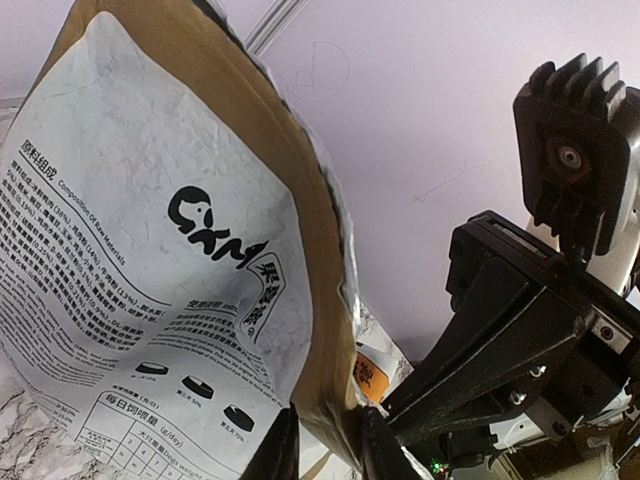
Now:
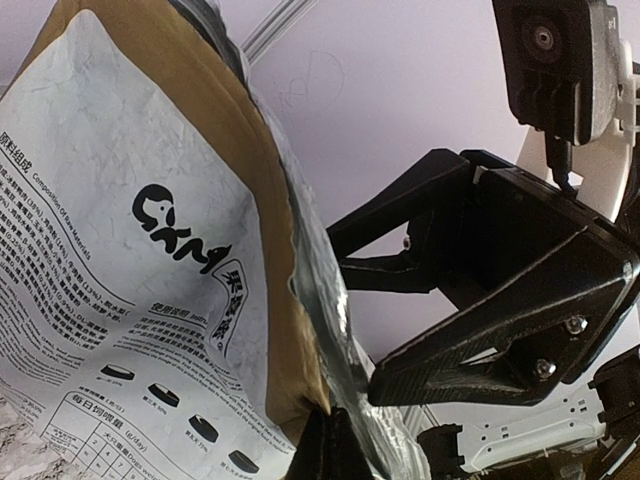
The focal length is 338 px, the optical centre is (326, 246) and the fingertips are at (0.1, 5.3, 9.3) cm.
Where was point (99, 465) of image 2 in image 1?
[135, 465]
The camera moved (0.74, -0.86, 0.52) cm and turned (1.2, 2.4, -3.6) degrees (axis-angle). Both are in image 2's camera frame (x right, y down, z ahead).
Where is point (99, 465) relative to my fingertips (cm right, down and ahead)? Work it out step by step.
Same point in image 1: (135, 465)
Lens distortion: too large to triangulate
Depth by eye ≈ 12.7 cm
Right of the camera ≈ -12.2 cm
Down from the camera ≈ 11.8 cm
From the fingertips = (right, down, depth) - fingertips = (-12.2, 11.8, 12.7) - (0.1, 5.3, 9.3) = (-12.3, 6.5, 3.4) cm
Is that point where the fingertips would close? no
